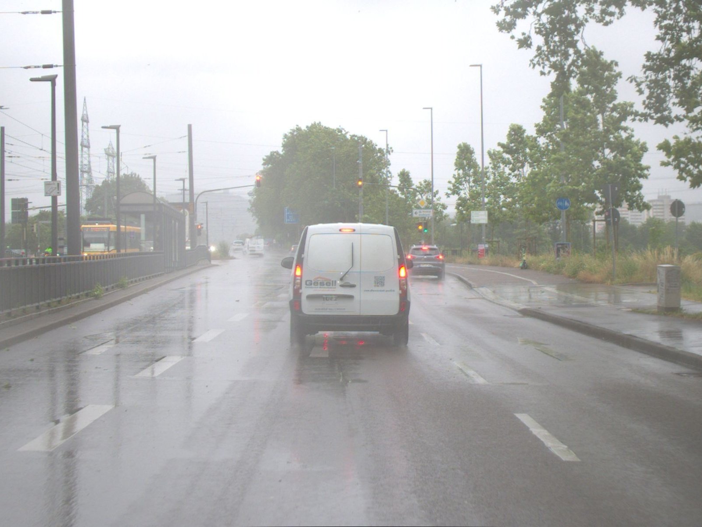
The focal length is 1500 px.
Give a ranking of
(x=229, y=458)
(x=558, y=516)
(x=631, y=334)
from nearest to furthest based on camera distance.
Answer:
(x=558, y=516), (x=229, y=458), (x=631, y=334)

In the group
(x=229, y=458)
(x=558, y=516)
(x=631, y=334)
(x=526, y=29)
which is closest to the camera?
(x=558, y=516)

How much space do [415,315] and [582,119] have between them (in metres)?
37.7

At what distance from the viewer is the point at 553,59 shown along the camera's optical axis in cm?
3142

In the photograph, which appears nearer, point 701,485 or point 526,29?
point 701,485

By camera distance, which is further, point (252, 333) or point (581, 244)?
point (581, 244)

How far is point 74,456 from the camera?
10.5 m

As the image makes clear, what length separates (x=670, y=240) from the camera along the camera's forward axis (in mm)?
54731

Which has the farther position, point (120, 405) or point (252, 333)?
point (252, 333)

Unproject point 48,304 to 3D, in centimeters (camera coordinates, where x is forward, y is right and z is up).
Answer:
(2726, -549, -74)

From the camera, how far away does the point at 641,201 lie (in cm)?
5784

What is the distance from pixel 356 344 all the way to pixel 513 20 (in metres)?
12.2

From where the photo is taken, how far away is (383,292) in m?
20.9

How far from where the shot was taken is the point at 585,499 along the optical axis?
9.07m

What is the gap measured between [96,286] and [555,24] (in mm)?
11590

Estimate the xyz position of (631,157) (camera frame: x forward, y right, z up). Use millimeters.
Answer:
(56206, 10494, 3943)

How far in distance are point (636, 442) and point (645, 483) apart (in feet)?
6.13

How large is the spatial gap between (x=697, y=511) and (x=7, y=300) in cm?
1604

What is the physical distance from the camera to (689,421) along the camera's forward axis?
13.0m

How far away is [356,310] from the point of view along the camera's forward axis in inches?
820

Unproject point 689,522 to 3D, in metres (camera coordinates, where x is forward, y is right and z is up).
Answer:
(8.36, 1.89, -1.43)

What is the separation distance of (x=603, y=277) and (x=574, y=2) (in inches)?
884

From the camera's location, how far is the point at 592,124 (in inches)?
2246
